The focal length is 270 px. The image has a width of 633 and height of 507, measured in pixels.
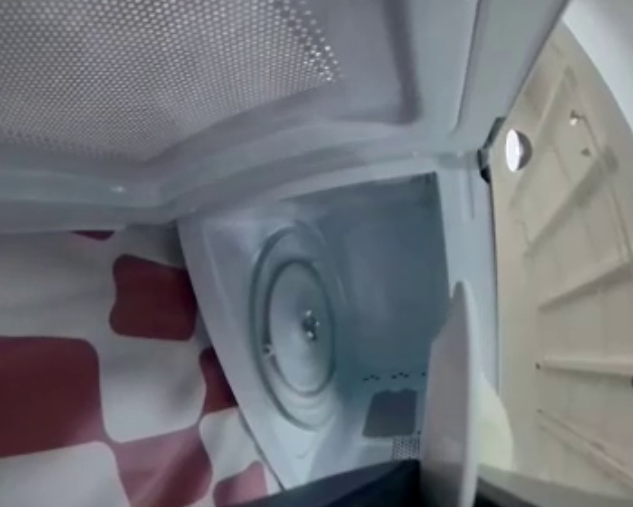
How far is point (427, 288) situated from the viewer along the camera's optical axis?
1.369 feet

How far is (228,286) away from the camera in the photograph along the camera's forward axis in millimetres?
251

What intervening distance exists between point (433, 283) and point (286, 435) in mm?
311

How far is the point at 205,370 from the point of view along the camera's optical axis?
25.0cm

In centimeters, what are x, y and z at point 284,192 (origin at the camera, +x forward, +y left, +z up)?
(20.0, 2.2, 4.1)

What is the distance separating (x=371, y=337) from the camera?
462 millimetres

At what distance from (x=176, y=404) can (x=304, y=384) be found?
148mm

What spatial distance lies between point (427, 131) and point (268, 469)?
358mm

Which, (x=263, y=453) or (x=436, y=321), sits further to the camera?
(x=436, y=321)

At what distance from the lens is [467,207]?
0.16 metres

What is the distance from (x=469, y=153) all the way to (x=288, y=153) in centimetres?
10.2

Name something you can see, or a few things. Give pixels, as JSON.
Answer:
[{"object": "dish", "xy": [453, 408]}, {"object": "perforated door", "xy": [107, 28]}]

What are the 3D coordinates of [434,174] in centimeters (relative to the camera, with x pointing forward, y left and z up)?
(16.6, -7.2, 5.4)

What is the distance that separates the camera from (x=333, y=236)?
46.1 centimetres

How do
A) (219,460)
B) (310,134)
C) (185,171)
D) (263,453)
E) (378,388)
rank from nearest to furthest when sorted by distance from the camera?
(310,134), (185,171), (219,460), (263,453), (378,388)

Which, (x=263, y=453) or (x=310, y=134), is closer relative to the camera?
(x=310, y=134)

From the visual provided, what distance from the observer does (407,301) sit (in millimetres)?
434

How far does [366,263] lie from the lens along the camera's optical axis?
0.45 m
